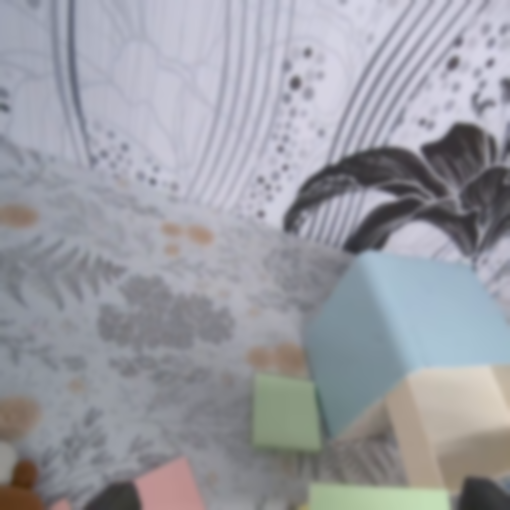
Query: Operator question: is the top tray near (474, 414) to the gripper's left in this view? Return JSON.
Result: {"value": false}
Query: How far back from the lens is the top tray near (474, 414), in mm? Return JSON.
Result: {"value_mm": 348}
